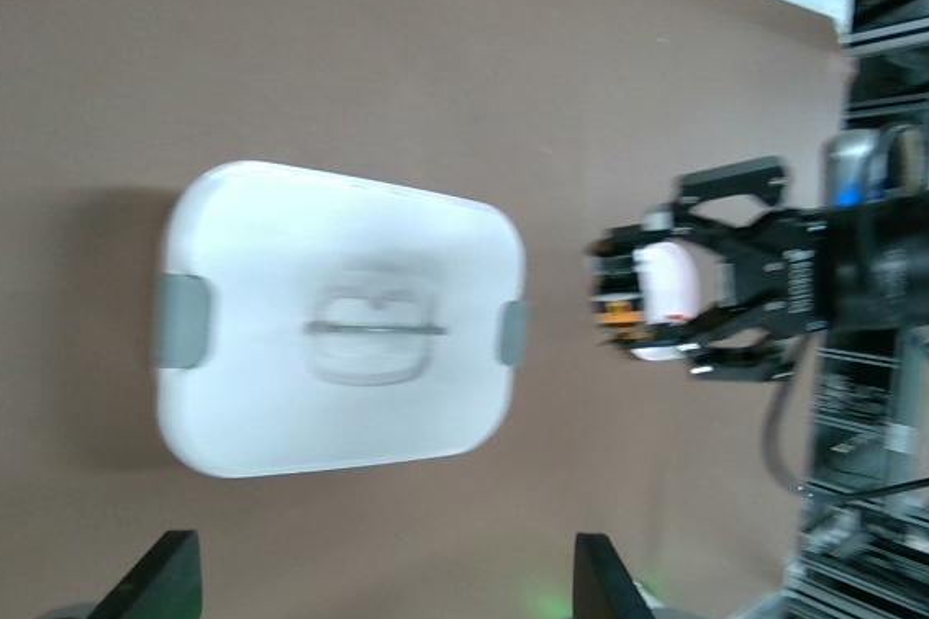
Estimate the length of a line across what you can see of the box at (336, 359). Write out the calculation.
Physical size ~ 23.9 cm
Opposite edges: (327, 469), (353, 177)
Size in the image = sqrt((353 - 327)**2 + (469 - 177)**2) = 293 px
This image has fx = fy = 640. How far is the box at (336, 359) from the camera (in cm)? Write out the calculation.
Depth = focal length * physical size / size in the image = 640 * 23.9 / 293 = 52.2 cm
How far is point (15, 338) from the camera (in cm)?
51.3
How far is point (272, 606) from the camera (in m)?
0.681
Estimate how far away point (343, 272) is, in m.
0.509
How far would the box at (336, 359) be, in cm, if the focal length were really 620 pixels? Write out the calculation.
Depth = focal length * physical size / size in the image = 620 * 23.9 / 293 = 50.6 cm
